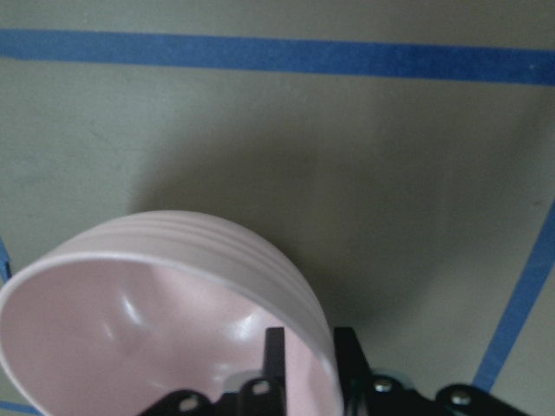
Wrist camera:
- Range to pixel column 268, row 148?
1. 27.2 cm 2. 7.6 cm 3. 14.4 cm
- 3. 14.4 cm
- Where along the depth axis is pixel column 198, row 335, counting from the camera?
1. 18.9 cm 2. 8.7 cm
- 1. 18.9 cm
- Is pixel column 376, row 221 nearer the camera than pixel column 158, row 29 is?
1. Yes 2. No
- 2. No
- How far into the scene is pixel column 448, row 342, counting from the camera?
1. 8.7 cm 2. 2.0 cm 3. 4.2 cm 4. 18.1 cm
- 4. 18.1 cm
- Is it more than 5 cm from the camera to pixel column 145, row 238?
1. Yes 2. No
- 1. Yes
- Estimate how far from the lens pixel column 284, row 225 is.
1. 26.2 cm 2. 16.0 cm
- 2. 16.0 cm
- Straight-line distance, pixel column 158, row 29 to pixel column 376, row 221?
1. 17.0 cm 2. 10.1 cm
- 2. 10.1 cm
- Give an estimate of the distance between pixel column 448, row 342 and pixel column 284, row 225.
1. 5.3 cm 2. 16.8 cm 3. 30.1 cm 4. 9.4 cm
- 4. 9.4 cm
